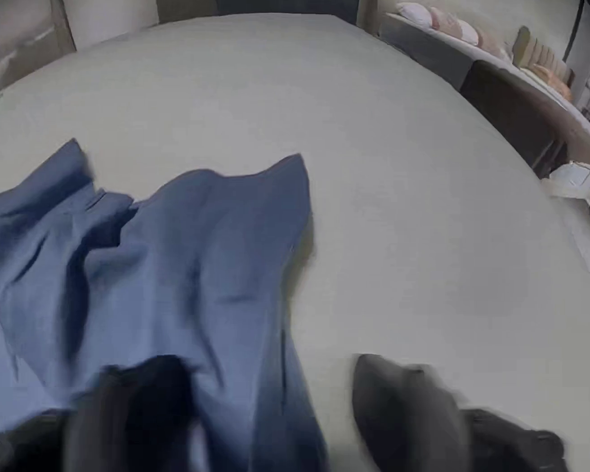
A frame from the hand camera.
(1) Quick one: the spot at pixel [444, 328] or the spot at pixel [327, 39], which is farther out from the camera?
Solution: It's the spot at pixel [327, 39].
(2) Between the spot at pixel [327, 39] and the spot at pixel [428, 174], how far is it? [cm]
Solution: approx 48.9 cm
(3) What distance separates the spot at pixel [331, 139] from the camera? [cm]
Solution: Approximately 22.3 cm.
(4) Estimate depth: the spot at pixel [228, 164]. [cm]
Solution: The depth is 19.1 cm.
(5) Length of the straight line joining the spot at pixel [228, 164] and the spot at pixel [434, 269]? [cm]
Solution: They're about 16.9 cm apart.
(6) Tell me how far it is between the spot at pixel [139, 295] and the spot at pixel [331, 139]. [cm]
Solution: approx 19.8 cm
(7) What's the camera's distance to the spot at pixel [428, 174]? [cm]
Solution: Close to 21.2 cm.
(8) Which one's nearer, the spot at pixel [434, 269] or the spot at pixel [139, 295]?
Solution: The spot at pixel [139, 295] sits closer.
